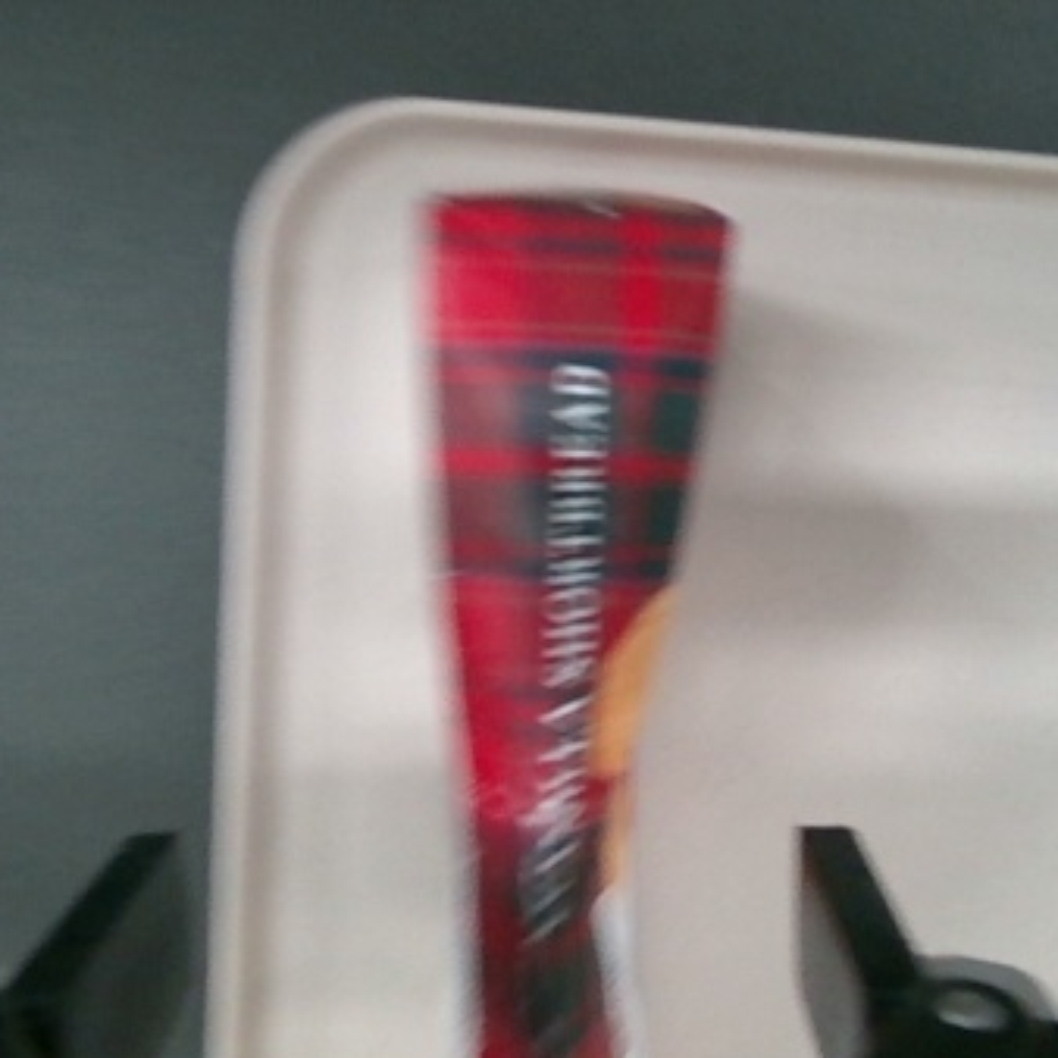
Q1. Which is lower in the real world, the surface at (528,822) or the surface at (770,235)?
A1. the surface at (770,235)

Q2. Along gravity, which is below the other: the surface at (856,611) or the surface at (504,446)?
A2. the surface at (856,611)

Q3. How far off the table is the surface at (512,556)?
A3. 11.8 cm

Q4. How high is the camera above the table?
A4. 26.5 cm

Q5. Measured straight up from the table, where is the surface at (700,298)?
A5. 11.4 cm

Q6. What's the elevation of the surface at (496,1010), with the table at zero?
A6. 11.4 cm

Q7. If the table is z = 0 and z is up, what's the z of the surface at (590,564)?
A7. 11.9 cm

